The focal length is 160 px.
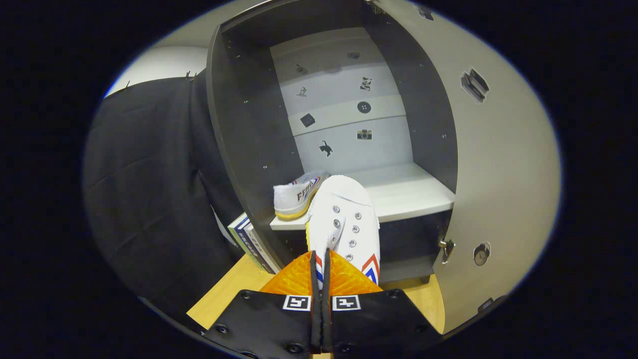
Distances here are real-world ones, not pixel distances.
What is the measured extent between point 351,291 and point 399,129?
47.2 centimetres

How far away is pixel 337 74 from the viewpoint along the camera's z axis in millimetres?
397

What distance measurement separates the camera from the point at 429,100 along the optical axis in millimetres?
229

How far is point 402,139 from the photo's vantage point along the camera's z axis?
42.6 cm

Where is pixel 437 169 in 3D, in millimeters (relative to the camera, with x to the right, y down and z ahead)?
(251, -27, 285)

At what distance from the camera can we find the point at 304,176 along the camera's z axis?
44.8cm

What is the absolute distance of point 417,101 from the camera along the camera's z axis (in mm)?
285

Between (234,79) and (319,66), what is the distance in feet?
0.934

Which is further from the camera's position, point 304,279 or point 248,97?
point 248,97

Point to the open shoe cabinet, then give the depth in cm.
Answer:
(249, 139), 28.5 cm

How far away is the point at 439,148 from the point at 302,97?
0.407 m

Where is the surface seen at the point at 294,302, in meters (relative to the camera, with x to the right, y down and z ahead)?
(-0.013, 0.069, 0.058)

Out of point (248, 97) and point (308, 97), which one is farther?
point (308, 97)

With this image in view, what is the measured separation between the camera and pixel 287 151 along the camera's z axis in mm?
437

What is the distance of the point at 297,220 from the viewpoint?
0.296m

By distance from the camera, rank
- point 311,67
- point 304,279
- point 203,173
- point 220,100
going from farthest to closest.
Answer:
point 203,173 → point 311,67 → point 220,100 → point 304,279

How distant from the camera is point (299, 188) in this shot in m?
0.314

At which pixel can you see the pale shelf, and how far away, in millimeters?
(404, 192), 294 millimeters

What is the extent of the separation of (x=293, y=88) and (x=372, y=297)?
561mm
